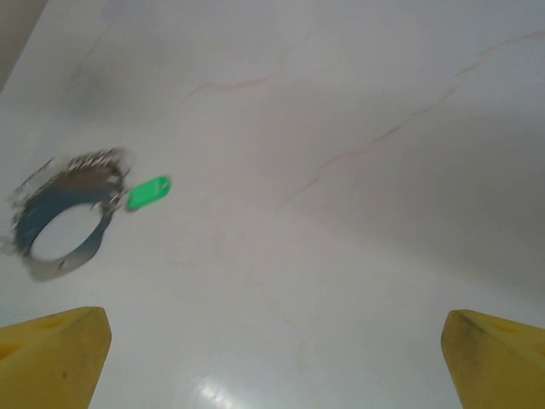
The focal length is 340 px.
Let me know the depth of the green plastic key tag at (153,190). Measured from the camera, the green plastic key tag at (153,190) is 11.9 in away.
